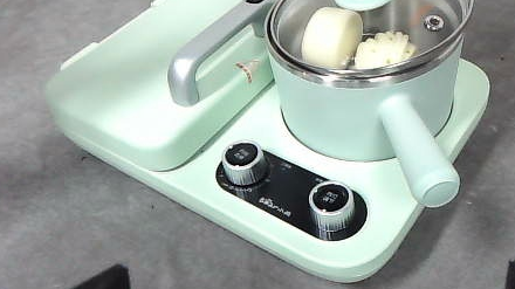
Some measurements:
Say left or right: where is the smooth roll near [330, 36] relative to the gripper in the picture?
right
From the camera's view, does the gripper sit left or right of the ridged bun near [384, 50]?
left
